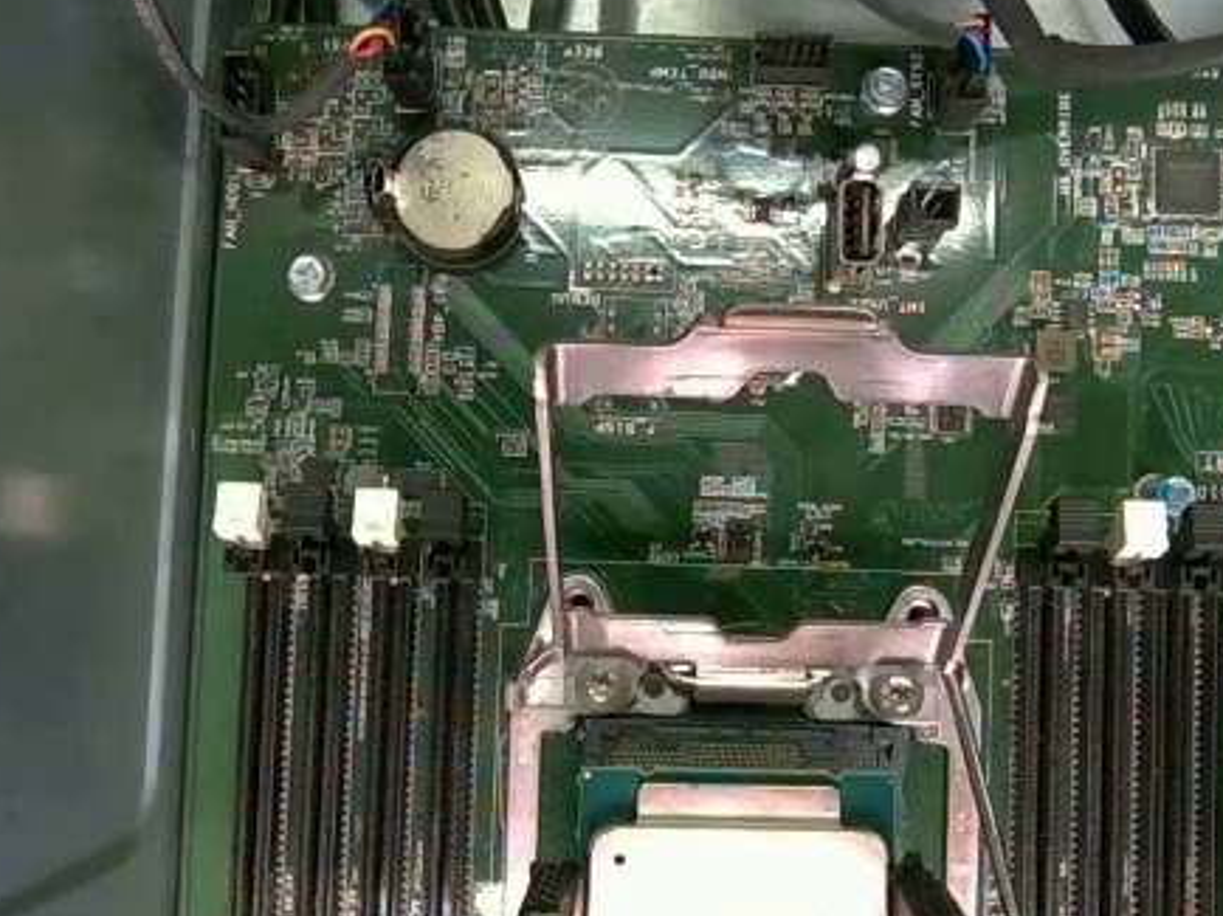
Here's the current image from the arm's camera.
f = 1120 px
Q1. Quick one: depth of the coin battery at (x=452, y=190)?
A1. Approximately 180mm.

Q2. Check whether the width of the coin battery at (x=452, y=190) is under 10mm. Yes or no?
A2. no

